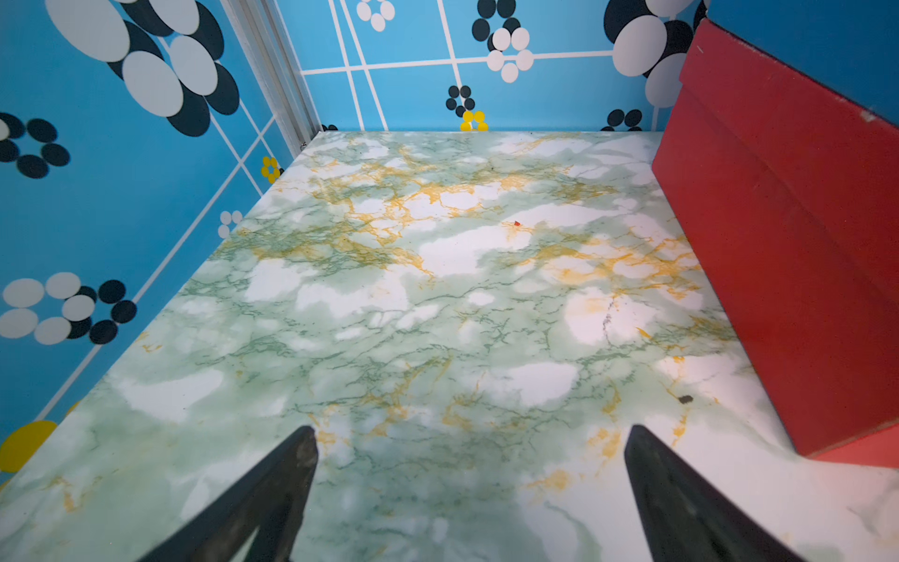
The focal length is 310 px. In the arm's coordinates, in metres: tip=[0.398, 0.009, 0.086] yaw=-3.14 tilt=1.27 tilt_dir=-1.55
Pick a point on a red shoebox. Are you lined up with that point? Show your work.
Red shoebox: pixel (778, 244)
Going straight down, the gripper lands at: (472, 501)
Error right in the picture ≈ 0.167 m
Error up in the picture ≈ 0.095 m
Picture right, in the arm's axes = (cos(yaw), sin(yaw)) = (cos(-3.14), sin(-3.14)) = (-1.000, -0.002)
Picture up, in the arm's axes = (-sin(yaw), cos(yaw)) = (0.002, -1.000)
Move = error right × picture right + error up × picture up = 0.167 × (-1.000, -0.002) + 0.095 × (0.002, -1.000) = (-0.167, -0.095) m
New position = tip + move = (0.398, 0.009) + (-0.167, -0.095) = (0.231, -0.086) m
Length of the move = √((-0.167)² + (-0.095)²) = 0.192 m
Lined up (within 0.02 m)? 0.192 ≥ 0.02, so no
